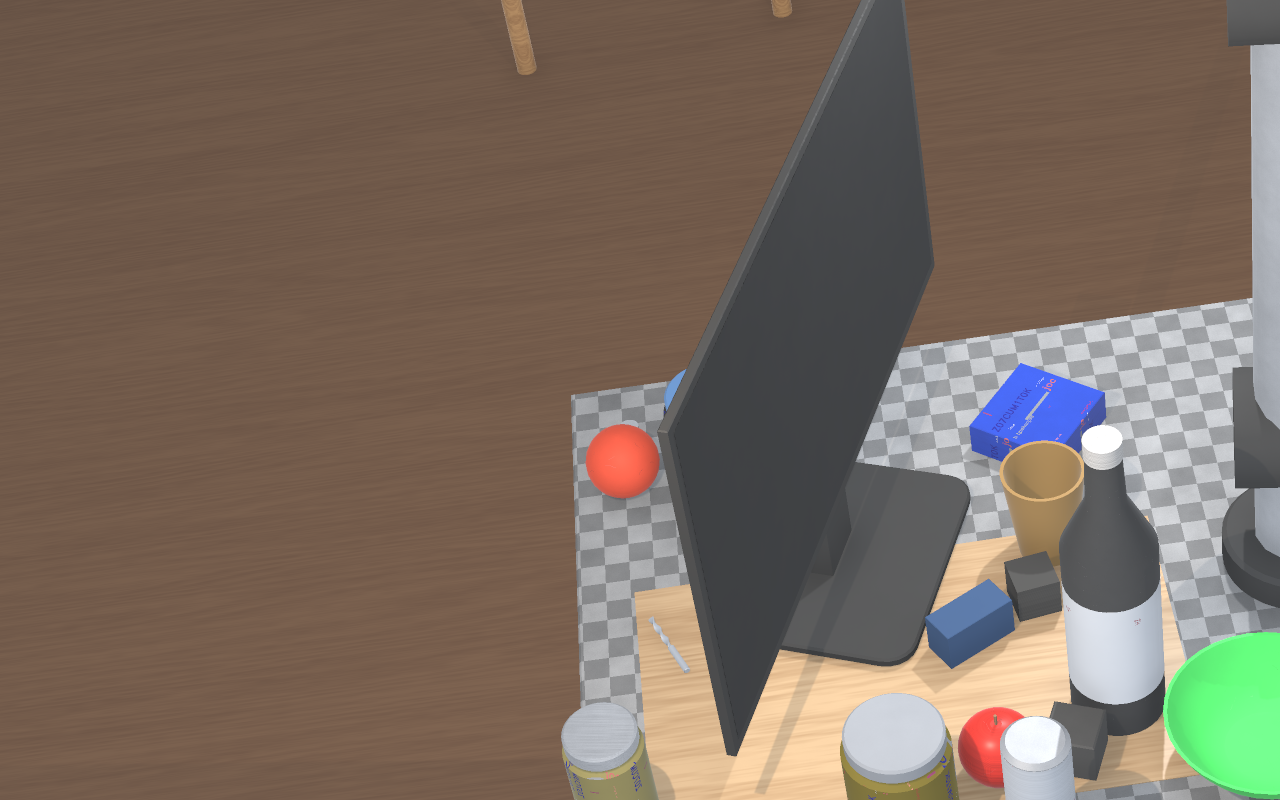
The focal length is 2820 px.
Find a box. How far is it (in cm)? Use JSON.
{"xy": [1036, 413], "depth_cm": 249.9}
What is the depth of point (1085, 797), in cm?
223.2
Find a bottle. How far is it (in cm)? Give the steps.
Position in the image: (1112, 595)
Edges: (1062, 583), (1159, 578)
Apparent span = sqrt((1159 - 1062)**2 + (583 - 578)**2) = 97 px
Physical span ~ 7.4 cm
Depth = focal length * physical span / apparent span = 2820 * 7.4 / 97 = 215.1 cm
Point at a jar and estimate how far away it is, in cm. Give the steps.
Position in the image: (897, 751)
Edges: (840, 746), (952, 746)
Apparent span = 952 - 840 = 112 px
Physical span ~ 8.5 cm
Depth = focal length * physical span / apparent span = 2820 * 8.5 / 112 = 214.0 cm
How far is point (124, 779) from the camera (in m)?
3.235
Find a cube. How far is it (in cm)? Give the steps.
Position in the image: (1033, 586)
Edges: (1025, 556), (1041, 615)
Apparent span = sqrt((1041 - 1025)**2 + (615 - 556)**2) = 61 px
Physical span ~ 5.1 cm
Depth = focal length * physical span / apparent span = 2820 * 5.1 / 61 = 235.8 cm
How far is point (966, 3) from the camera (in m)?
4.037
